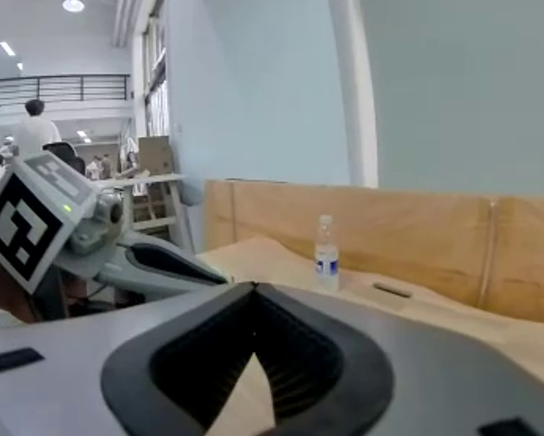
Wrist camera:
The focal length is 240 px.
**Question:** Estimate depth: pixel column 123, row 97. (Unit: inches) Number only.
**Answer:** 174.4

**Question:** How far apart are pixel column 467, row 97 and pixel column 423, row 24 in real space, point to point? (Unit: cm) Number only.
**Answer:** 30.0

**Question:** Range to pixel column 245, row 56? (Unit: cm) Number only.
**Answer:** 107.7

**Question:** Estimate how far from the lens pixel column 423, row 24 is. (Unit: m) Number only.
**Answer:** 0.573

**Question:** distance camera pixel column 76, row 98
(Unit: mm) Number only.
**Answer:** 3891

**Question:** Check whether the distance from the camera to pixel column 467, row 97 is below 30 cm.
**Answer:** No

